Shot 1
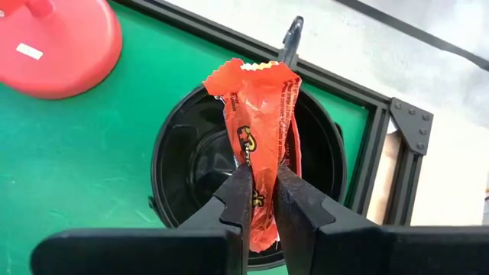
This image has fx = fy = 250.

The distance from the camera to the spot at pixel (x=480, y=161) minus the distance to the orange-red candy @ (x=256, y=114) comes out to 25.4 centimeters.
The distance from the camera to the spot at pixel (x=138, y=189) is 27.7 centimeters.
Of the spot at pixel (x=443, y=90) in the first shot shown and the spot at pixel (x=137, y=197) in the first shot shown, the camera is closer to the spot at pixel (x=137, y=197) in the first shot shown.
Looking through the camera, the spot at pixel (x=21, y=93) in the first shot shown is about 28.5 centimeters away.
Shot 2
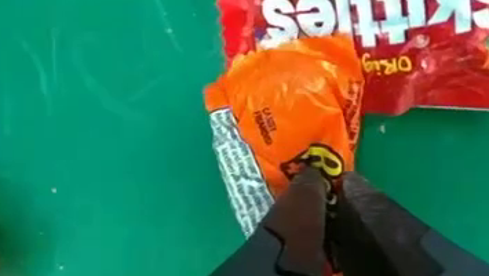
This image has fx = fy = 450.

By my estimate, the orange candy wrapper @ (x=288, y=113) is 10.3 centimeters from the camera.
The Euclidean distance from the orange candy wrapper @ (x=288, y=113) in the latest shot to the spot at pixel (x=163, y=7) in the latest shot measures 4.8 centimeters.
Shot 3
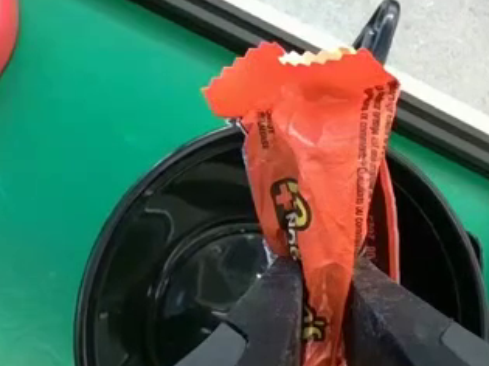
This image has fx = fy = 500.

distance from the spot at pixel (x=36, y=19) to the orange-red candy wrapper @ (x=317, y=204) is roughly 28.6 centimeters
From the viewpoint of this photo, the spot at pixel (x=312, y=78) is 8.7 centimeters away.
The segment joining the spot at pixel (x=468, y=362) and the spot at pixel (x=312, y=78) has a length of 5.1 centimeters.
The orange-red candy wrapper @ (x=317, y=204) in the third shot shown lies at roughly 8.7 centimeters from the camera.
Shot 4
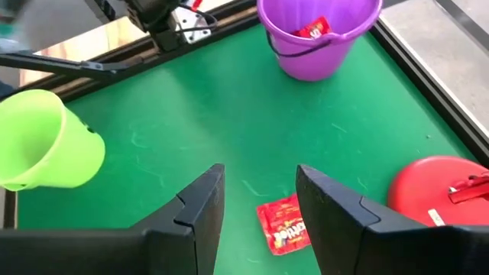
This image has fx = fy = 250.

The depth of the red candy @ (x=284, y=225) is 34.8 centimeters.
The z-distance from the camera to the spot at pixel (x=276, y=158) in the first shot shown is 8.8 centimeters.
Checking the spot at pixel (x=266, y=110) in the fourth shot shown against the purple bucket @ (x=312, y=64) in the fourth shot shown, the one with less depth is the purple bucket @ (x=312, y=64) in the fourth shot shown.
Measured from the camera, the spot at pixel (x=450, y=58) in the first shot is 142.3 centimeters away.
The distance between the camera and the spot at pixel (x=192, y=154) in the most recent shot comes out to 42.4 centimeters.
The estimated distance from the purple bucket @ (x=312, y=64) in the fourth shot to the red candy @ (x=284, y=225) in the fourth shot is 23.8 centimeters.
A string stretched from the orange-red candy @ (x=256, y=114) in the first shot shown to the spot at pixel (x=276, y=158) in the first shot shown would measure 1.7 centimeters.
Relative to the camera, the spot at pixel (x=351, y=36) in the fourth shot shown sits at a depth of 30.6 centimeters.
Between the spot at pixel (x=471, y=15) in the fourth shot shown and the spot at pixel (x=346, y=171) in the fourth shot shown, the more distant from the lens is the spot at pixel (x=471, y=15) in the fourth shot shown.
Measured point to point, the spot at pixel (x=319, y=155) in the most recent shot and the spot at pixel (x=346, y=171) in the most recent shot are 4.7 centimeters apart.
